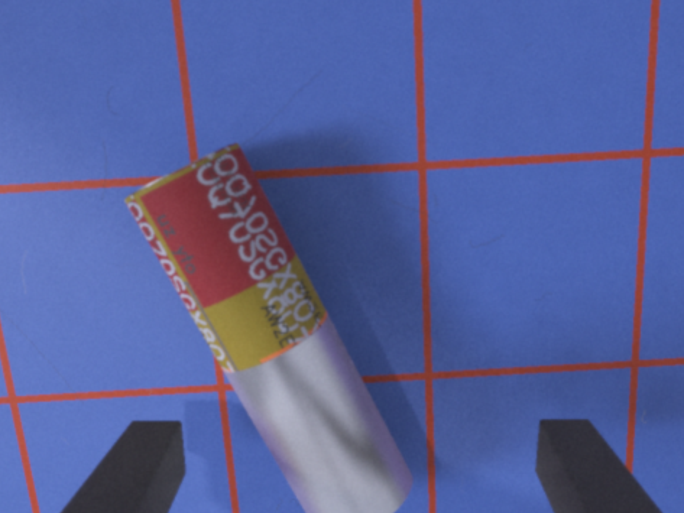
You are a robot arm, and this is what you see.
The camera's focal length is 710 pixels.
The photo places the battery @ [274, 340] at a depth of 11.5 cm.
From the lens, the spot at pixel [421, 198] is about 13.1 cm away.
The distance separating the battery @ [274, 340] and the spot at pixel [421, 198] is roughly 3.9 cm.
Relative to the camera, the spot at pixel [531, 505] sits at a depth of 14.4 cm.
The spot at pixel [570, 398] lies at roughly 13.9 cm from the camera.
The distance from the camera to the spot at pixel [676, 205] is 13.1 cm.
